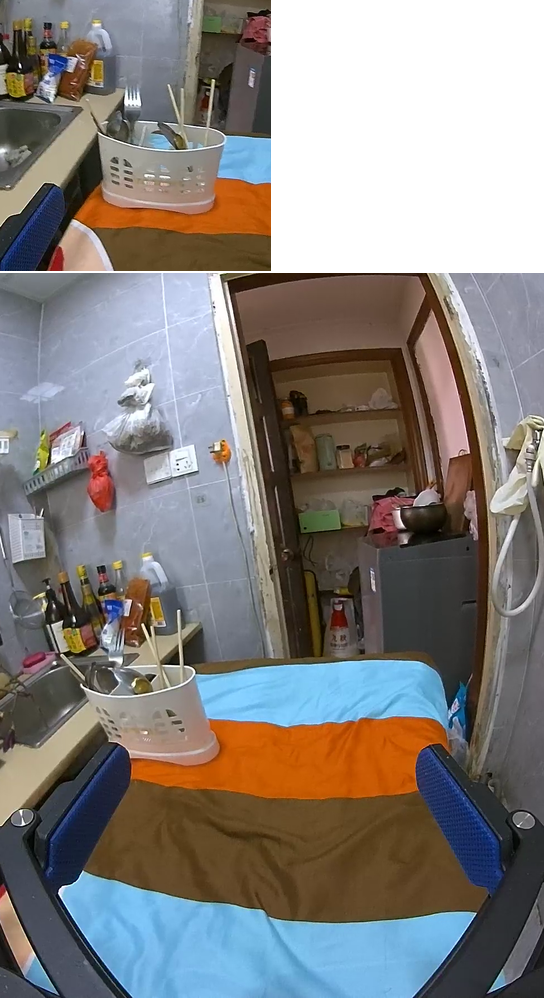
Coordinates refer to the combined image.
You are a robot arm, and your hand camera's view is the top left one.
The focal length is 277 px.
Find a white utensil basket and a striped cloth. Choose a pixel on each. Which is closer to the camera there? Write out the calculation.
White utensil basket: at (162, 172), depth ≈ 39.0 cm
Striped cloth: at (216, 260), depth ≈ 32.7 cm
Compare the depths: 32.7 < 39.0
Answer: striped cloth
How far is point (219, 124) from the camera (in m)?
2.072
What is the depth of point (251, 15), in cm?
210.9
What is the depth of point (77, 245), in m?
0.335
